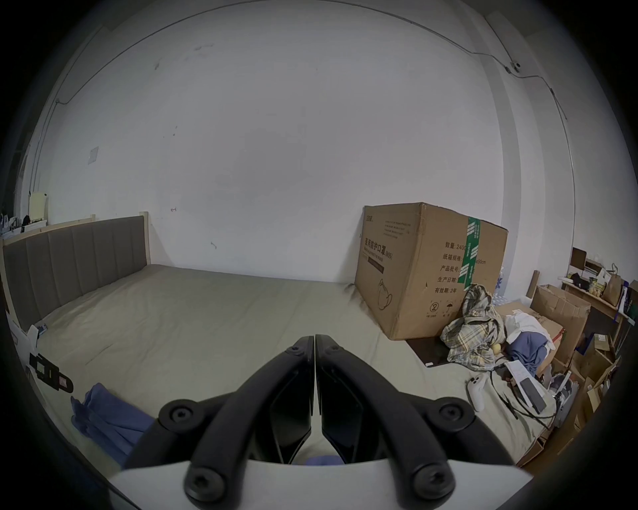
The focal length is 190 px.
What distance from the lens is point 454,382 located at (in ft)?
1.253

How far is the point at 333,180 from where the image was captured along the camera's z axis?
1.058 m

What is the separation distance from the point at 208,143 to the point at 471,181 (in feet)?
6.314

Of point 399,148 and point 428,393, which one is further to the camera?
point 399,148

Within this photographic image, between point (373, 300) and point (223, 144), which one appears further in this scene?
point (223, 144)

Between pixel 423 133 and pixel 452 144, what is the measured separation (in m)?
0.284

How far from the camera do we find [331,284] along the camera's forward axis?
1.137 metres

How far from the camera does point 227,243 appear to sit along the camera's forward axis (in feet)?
3.596

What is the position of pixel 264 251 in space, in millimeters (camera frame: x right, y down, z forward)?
(-333, -26, 1125)

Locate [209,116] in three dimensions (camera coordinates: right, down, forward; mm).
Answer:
(-730, -925, 887)

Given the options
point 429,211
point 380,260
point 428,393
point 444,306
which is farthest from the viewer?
point 380,260

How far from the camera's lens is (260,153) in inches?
38.93

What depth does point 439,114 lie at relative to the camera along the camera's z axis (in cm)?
96.4

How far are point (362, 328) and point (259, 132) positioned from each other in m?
1.194

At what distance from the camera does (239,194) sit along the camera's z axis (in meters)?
1.035

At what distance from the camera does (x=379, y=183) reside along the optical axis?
107.6cm

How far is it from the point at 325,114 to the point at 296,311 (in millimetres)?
1133

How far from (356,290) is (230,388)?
0.874 m

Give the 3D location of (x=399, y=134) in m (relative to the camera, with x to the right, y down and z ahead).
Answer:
(0.525, -0.794, 1.003)

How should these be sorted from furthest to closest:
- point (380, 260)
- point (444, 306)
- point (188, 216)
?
point (188, 216)
point (380, 260)
point (444, 306)

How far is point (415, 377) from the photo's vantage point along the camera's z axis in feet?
1.412

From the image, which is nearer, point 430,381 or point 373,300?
point 430,381

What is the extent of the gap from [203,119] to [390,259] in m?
1.415
